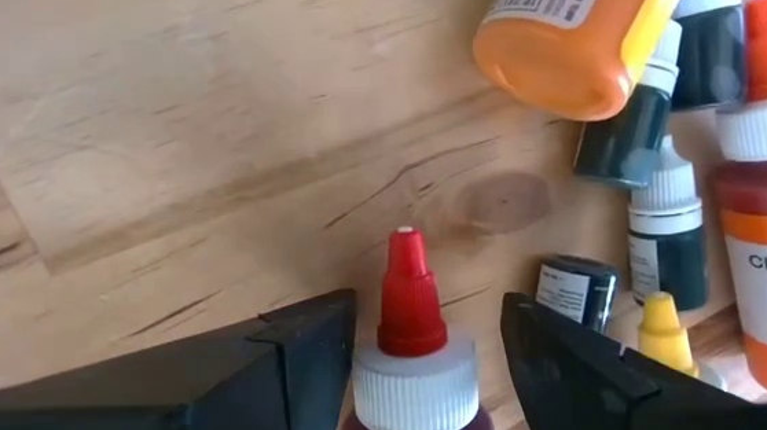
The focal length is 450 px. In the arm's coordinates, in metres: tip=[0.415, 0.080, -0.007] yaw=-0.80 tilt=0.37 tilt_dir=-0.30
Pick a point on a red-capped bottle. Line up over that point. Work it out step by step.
Red-capped bottle: pixel (411, 356)
Going straight down, the gripper lands at: (435, 308)
Gap right in the image ≈ -0.013 m
Gap up in the image ≈ -0.002 m
Image right, in the arm's axes = (cos(yaw), sin(yaw)) = (cos(-0.80), sin(-0.80)) = (0.697, -0.717)
Image up, in the arm's axes = (-sin(yaw), cos(yaw)) = (0.717, 0.697)
Move = gap right × image right + gap up × image up = -0.013 × (0.697, -0.717) + (-0.002) × (0.717, 0.697) = (-0.010, 0.008) m
Target = tip + move = (0.415, 0.080) + (-0.010, 0.008) = (0.405, 0.088) m
Distance to move = √((-0.010)² + 0.008²) = 0.013 m
Lined up to begin with (within 0.02 m)? 0.013 < 0.02, so yes
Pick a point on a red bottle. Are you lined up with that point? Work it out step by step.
Red bottle: pixel (411, 385)
Going straight down, the gripper lands at: (435, 308)
Gap right in the image ≈ -0.015 m
Gap up in the image ≈ -0.005 m
Image right, in the arm's axes = (cos(yaw), sin(yaw)) = (cos(-0.80), sin(-0.80)) = (0.697, -0.717)
Image up, in the arm's axes = (-sin(yaw), cos(yaw)) = (0.717, 0.697)
Move = gap right × image right + gap up × image up = -0.015 × (0.697, -0.717) + (-0.005) × (0.717, 0.697) = (-0.014, 0.007) m
Target = tip + move = (0.415, 0.080) + (-0.014, 0.007) = (0.401, 0.087) m
Distance to move = √((-0.014)² + 0.007²) = 0.016 m
Lined up (within 0.02 m)? 0.016 < 0.02, so yes
